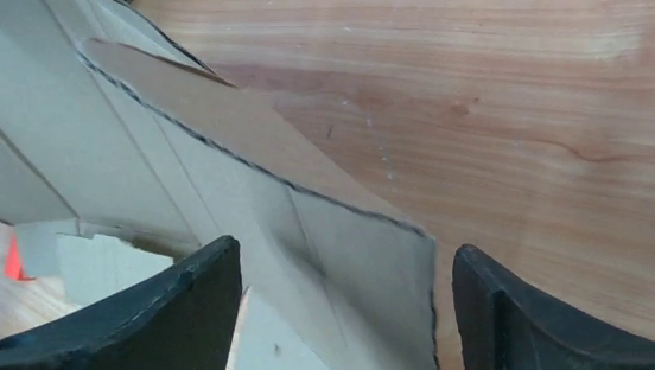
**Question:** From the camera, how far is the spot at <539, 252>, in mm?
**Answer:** 197mm

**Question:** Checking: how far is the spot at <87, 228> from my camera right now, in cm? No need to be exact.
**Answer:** 33cm

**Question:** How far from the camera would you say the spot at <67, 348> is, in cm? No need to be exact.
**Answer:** 7cm

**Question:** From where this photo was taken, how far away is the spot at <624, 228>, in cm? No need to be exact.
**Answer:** 18cm

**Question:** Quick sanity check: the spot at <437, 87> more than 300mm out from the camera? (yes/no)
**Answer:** no

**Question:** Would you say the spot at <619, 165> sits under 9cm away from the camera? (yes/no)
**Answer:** no

